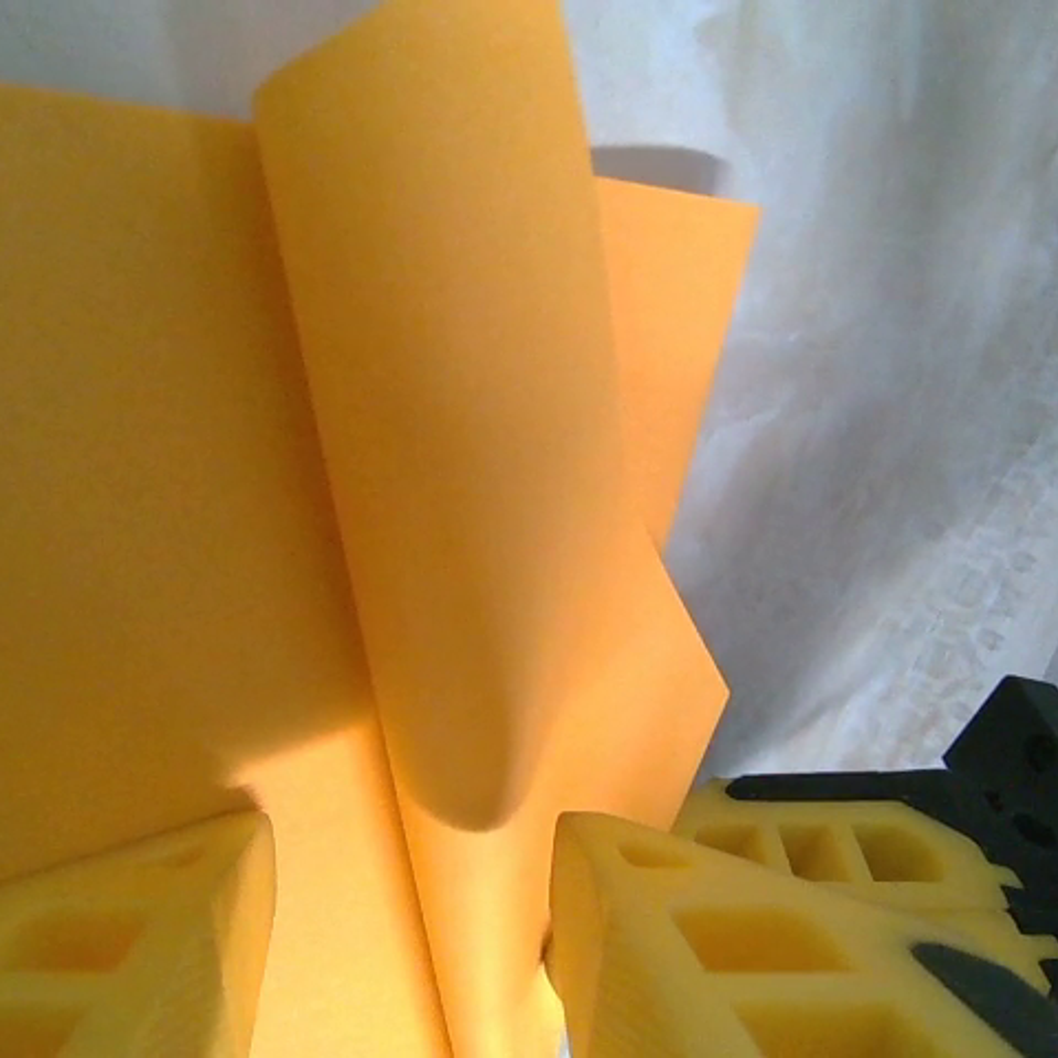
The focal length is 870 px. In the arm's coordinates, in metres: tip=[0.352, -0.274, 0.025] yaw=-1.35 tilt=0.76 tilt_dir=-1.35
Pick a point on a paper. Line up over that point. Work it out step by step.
Paper: pixel (98, 530)
Spot straight below the gripper: (345, 802)
Gap right in the picture ≈ -0.023 m
Gap up in the picture ≈ 0.042 m
Picture right, in the arm's axes = (cos(yaw), sin(yaw)) = (cos(-1.35), sin(-1.35)) = (0.219, -0.976)
Picture up, in the arm's axes = (-sin(yaw), cos(yaw)) = (0.976, 0.219)
Move = gap right × picture right + gap up × picture up = -0.023 × (0.219, -0.976) + 0.042 × (0.976, 0.219) = (0.036, 0.032) m
Target = tip + move = (0.352, -0.274) + (0.036, 0.032) = (0.388, -0.242) m
Length of the move = √(0.036² + 0.032²) = 0.048 m
Lined up to begin with (within 0.02 m)? 0.048 ≥ 0.02, so no
